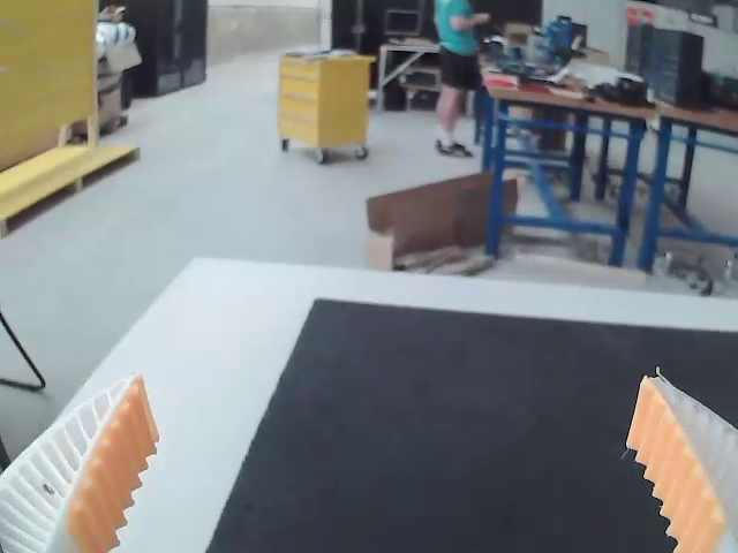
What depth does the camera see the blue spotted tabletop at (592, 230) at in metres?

Can't see any blue spotted tabletop

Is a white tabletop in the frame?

Yes

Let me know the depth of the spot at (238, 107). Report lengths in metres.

6.38

